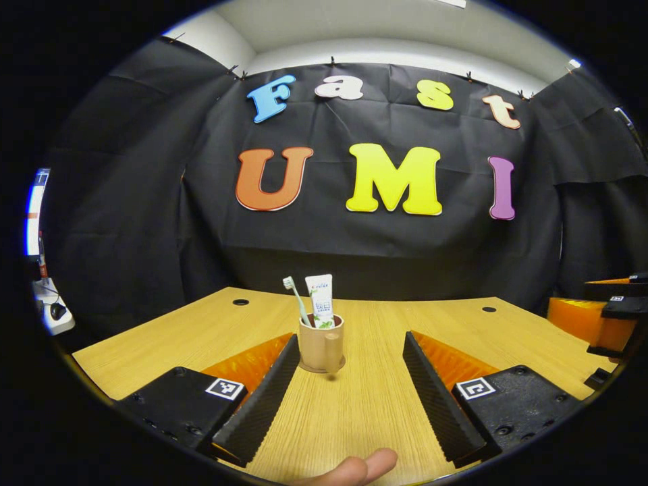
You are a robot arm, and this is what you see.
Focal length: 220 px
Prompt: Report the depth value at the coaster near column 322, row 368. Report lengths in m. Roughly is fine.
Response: 0.30

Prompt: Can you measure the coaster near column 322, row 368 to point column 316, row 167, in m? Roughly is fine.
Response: 0.72

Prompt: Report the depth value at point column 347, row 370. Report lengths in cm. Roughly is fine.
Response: 31

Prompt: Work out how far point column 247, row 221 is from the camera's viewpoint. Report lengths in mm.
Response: 751

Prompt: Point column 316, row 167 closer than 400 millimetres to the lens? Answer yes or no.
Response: No

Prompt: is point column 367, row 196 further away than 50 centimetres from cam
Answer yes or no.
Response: Yes

